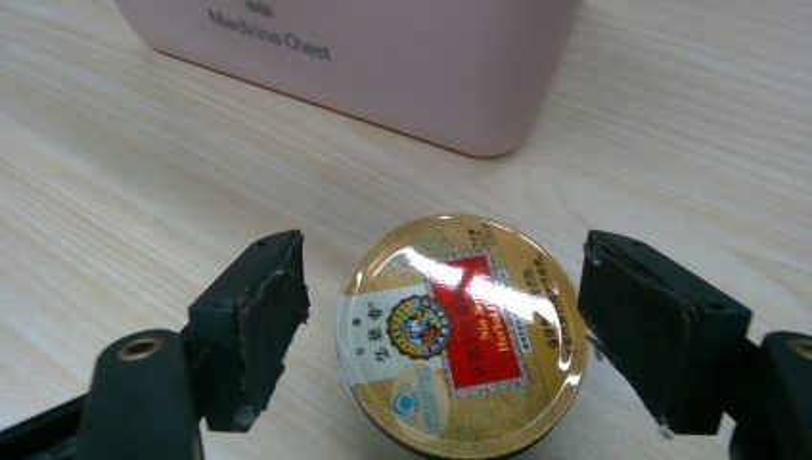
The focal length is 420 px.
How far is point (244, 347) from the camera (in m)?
0.067
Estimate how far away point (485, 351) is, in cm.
10.9
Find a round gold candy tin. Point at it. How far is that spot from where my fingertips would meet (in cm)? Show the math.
Where the fingertips would meet: pixel (438, 253), depth ≈ 11.2 cm
Round gold candy tin: pixel (464, 332), depth ≈ 11.2 cm
Forward = object depth − fingertip depth = 11.2 − 11.2 = 0.0 cm
Right of the fingertips ≈ 0.7 cm
Down from the fingertips ≈ 2.1 cm
Total distance = √(forward² + right² + down²) = √(0.0² + 0.7² + 2.1²) = 2.2 cm
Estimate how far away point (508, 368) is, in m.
0.107
